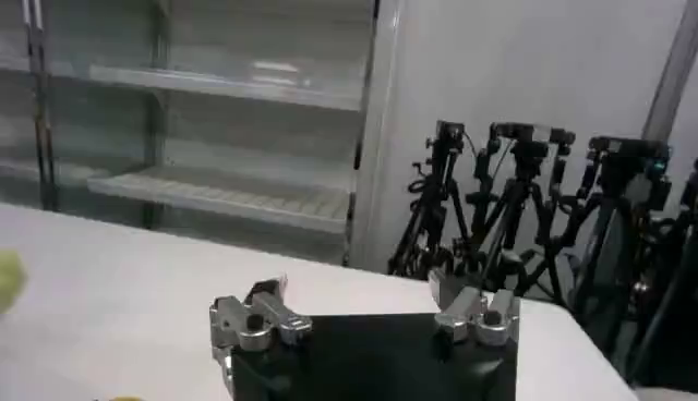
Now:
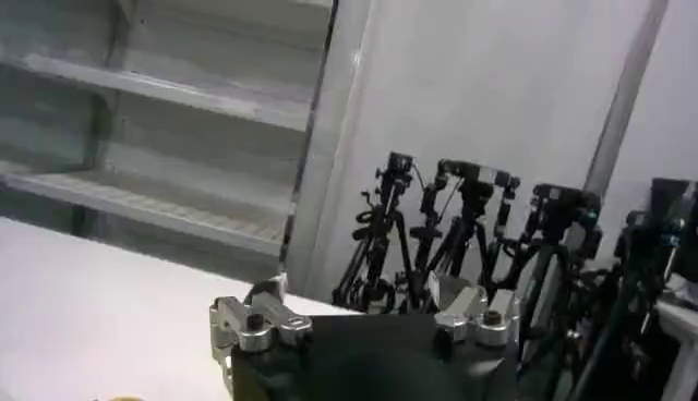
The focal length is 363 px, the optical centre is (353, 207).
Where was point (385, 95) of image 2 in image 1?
[424, 60]
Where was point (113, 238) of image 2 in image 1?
[180, 227]
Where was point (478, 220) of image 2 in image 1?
[533, 181]
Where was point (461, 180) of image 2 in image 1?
[514, 141]
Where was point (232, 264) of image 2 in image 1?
[291, 242]
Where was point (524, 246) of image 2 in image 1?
[581, 202]
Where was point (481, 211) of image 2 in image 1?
[536, 172]
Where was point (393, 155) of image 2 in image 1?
[444, 125]
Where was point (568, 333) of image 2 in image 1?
[636, 286]
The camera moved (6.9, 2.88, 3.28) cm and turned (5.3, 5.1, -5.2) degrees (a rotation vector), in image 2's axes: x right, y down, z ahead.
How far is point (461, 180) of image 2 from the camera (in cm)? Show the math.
In image 1: (514, 141)
Lens distortion: small
With the camera's turn undone = (514, 141) rotated by (-5.3, -5.1, 5.2) degrees = (479, 190)
Shift in x = 479 - 461 = 18 px
Pixels from centre = 479 - 353 = 126 px
Depth = (focal length * move right - pixels from centre * move ahead) / shift = (363 * 6.9 - 126 * 3.28) / 18 = (2504.7 - 413.28) / 18 = 2091.42 / 18 = 116.2 cm
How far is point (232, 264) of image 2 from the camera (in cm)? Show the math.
In image 1: (291, 242)
Lens distortion: small
With the camera's turn undone = (291, 242) rotated by (-5.3, -5.1, 5.2) degrees = (252, 270)
Shift in x = 252 - 232 = 20 px
Pixels from centre = 252 - 353 = -101 px
Depth = (focal length * move right - pixels from centre * move ahead) / shift = (363 * 6.9 - (-101) * 3.28) / 20 = (2504.7 - (-331.28)) / 20 = 2835.98 / 20 = 141.8 cm
